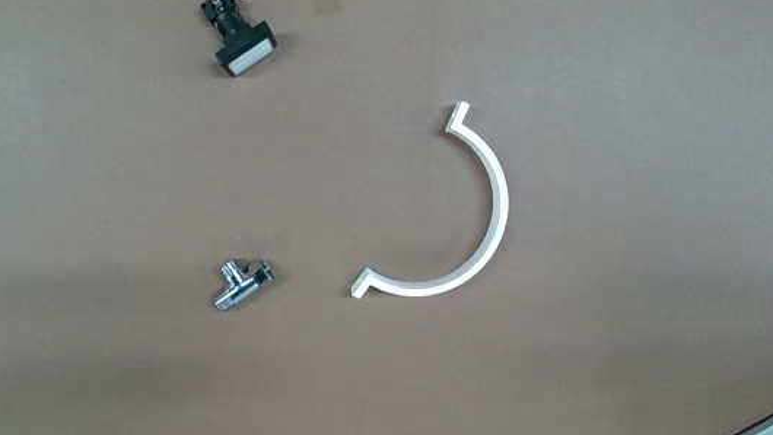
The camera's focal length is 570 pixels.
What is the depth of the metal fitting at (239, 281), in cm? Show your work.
Physical span ≈ 3.5 cm
Endpoints: (228, 263), (249, 296)
Span in pixels = √((249 − 228)² + (296 − 263)²) = 39 px
Distance = focal length × physical span ÷ span in pixels = 570 × 3.5 ÷ 39 = 51.2 cm
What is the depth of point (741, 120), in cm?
50.6
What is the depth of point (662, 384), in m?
0.553
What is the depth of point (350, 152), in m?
0.507
